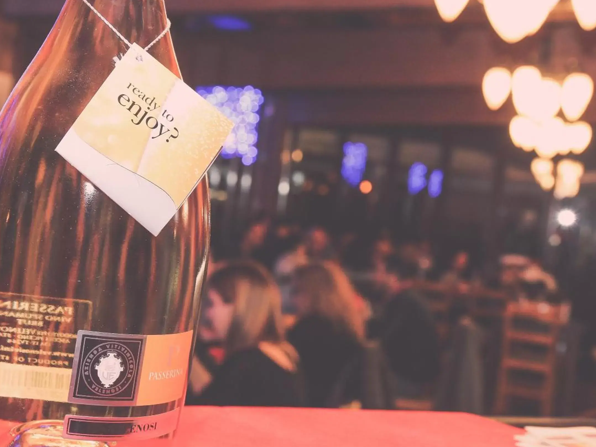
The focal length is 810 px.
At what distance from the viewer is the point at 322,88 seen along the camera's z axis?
25.3 ft

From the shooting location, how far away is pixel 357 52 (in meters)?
7.54

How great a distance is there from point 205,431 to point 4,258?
0.56ft

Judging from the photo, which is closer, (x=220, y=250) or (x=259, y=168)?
(x=220, y=250)

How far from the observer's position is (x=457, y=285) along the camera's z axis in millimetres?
8483

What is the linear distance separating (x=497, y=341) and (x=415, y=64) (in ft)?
8.42

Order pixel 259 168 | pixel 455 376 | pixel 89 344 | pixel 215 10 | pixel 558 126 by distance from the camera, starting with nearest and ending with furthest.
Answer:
pixel 89 344, pixel 455 376, pixel 215 10, pixel 558 126, pixel 259 168

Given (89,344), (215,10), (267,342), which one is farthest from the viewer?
(215,10)

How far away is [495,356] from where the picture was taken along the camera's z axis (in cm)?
625

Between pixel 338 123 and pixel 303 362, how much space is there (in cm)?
671

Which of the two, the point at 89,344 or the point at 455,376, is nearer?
the point at 89,344

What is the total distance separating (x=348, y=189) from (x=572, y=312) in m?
4.02

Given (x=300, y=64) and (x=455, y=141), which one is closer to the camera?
(x=300, y=64)

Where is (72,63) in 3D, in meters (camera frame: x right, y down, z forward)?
(-0.13, -0.09, 0.47)

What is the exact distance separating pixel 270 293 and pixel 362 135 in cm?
1014

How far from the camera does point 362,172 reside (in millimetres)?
12794

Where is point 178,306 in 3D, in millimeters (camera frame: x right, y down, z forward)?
(-70, 49, 477)

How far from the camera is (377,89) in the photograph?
915 centimetres

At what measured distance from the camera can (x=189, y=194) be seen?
436mm

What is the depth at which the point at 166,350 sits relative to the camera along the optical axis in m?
0.43

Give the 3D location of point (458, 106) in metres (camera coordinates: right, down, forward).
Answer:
(1.78, -1.30, 9.11)

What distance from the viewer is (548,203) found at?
12.2 metres

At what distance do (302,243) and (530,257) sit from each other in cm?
555
